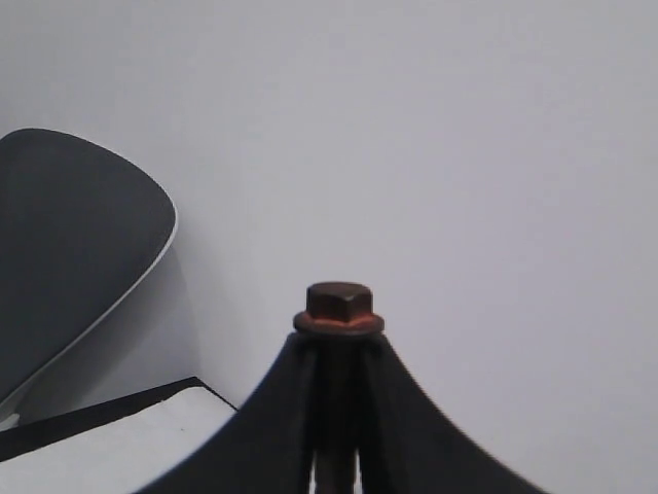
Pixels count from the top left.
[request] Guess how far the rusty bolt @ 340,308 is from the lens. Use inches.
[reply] 4.1 in.
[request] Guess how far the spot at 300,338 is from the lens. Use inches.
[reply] 4.3 in.
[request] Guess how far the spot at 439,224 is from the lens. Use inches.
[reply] 27.3 in.
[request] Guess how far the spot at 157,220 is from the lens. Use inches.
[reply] 30.0 in.
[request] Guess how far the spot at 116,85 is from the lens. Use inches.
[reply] 34.9 in.
